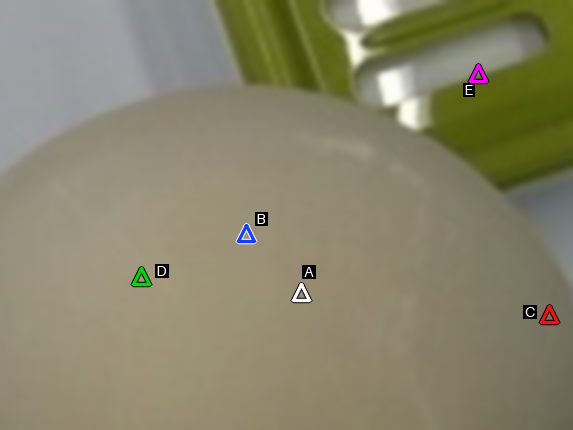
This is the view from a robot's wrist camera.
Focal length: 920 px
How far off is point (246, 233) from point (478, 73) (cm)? 14.4 centimeters or so.
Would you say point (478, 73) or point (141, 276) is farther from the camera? I think point (478, 73).
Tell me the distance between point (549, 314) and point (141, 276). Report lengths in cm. Roughly 3.4 centimeters in a straight line.
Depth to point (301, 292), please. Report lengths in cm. It's about 7.0 centimeters away.
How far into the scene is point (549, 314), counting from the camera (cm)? Its depth is about 8.0 centimeters.
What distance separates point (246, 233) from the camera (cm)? Around 7.1 centimeters.
